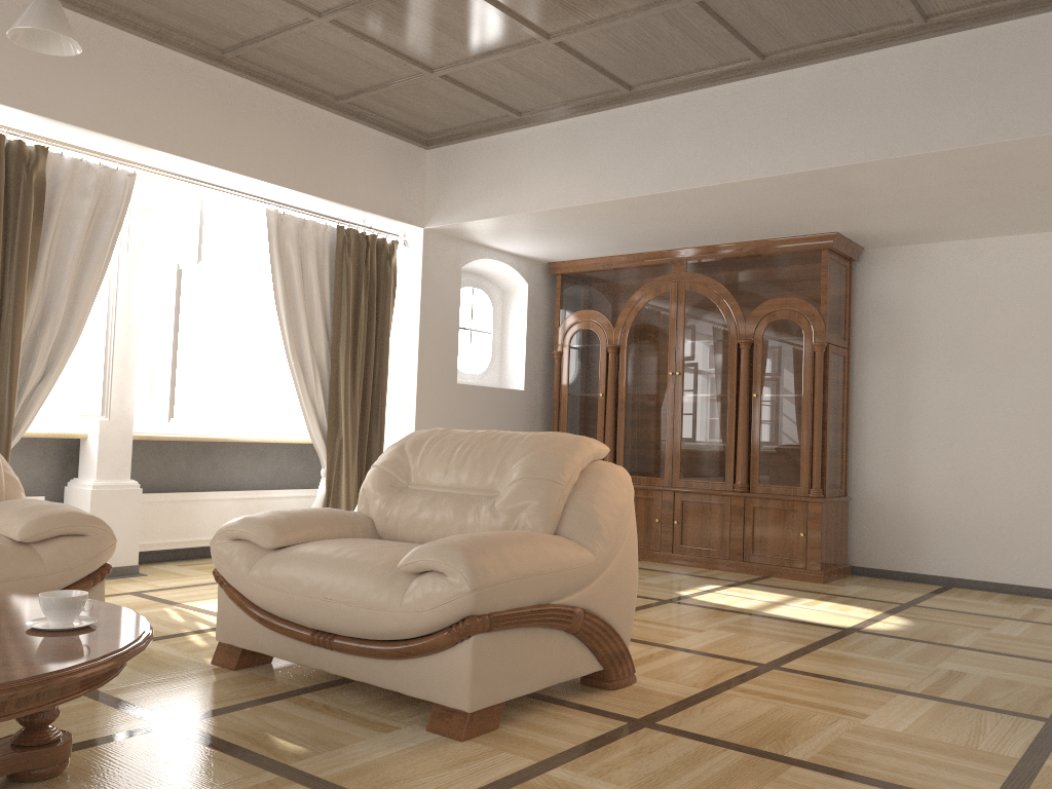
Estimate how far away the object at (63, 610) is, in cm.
212.8
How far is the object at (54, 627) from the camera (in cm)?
213.1
